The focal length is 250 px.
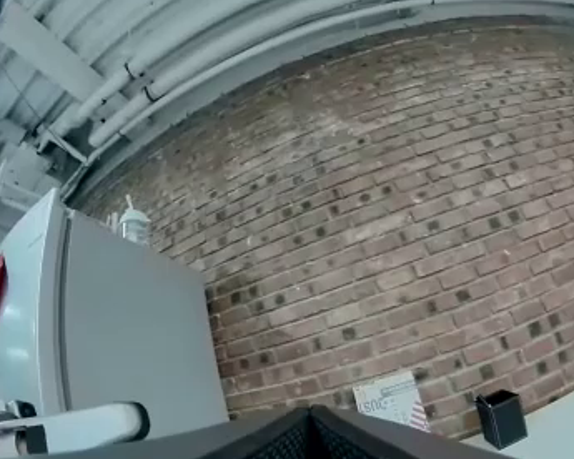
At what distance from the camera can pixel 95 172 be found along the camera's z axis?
164.7 centimetres

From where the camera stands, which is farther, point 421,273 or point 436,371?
point 421,273

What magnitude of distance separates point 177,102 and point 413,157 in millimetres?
1337

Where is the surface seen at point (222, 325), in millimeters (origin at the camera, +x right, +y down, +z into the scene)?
(-238, 331, 841)

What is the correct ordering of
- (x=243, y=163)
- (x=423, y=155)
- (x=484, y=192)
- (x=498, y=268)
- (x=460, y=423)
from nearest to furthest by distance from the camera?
(x=460, y=423) < (x=498, y=268) < (x=484, y=192) < (x=423, y=155) < (x=243, y=163)

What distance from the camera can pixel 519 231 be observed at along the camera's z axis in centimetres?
60.4

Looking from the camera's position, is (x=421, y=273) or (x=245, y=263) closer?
(x=421, y=273)

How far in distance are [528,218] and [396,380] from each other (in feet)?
2.18

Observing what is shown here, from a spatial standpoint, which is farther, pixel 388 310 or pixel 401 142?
pixel 401 142

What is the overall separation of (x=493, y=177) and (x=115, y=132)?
1799 millimetres

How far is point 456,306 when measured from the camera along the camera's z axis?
1.951 ft

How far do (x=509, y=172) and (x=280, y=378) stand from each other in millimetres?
1042

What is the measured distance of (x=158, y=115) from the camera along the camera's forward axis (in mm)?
1501

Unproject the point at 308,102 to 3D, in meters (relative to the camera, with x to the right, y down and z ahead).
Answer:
(0.087, -0.577, 1.126)

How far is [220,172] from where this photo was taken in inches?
44.92

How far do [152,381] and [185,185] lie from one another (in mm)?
934

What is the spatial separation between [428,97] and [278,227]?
80.4cm

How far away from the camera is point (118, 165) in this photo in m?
1.59

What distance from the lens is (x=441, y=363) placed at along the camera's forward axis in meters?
0.55

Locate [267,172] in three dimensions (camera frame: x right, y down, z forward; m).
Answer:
(-0.081, -0.231, 1.036)

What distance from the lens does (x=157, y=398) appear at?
0.44 meters

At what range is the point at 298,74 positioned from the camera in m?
1.25

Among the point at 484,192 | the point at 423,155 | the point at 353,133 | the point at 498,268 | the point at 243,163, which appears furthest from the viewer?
the point at 243,163
